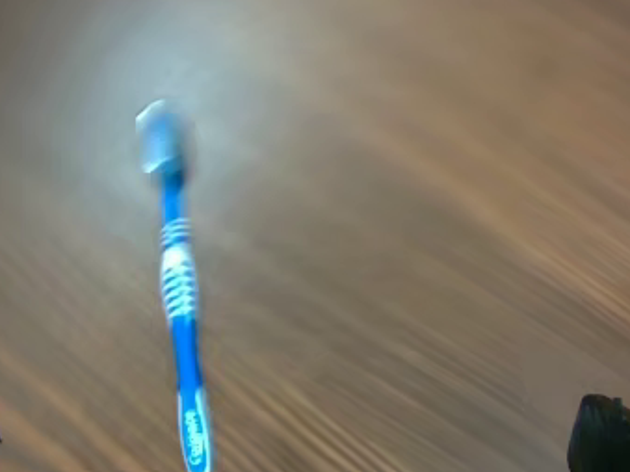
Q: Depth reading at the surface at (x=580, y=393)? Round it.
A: 0.31 m
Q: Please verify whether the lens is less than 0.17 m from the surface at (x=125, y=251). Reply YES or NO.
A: NO
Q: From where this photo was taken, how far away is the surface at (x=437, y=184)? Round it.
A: 0.31 m
